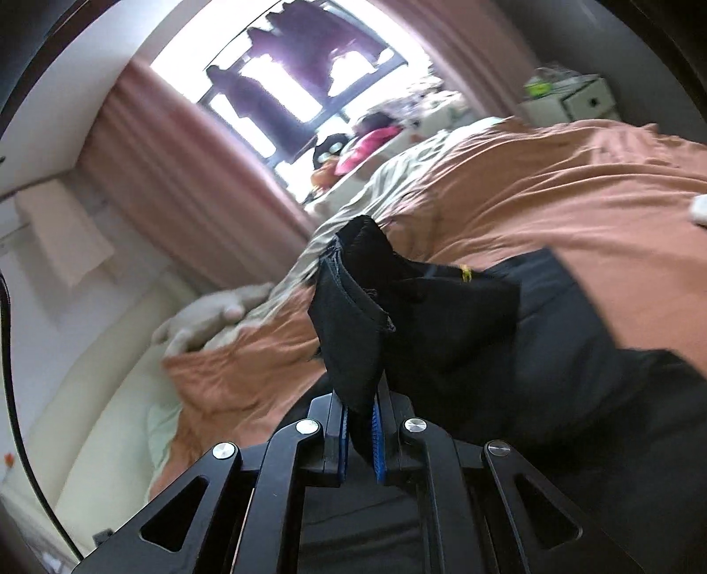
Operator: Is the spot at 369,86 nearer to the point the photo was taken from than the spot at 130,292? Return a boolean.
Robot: False
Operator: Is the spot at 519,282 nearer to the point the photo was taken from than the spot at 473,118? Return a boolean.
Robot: True
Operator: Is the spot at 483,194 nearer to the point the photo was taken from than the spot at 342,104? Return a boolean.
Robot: True
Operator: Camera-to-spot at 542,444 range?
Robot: 14.7 centimetres
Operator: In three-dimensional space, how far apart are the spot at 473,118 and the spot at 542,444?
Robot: 149.9 centimetres
